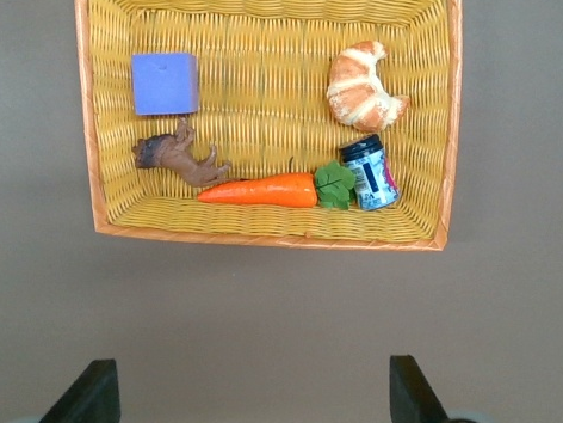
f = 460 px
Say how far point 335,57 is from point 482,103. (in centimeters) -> Estimated: 18.0 cm.
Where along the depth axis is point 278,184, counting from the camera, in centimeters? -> The depth is 53.0 cm.
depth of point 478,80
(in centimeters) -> 52.6 cm.
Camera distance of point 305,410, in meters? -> I'd say 0.611 m.
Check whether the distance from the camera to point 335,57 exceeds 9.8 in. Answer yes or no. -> yes
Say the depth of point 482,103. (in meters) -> Approximately 0.531 m.
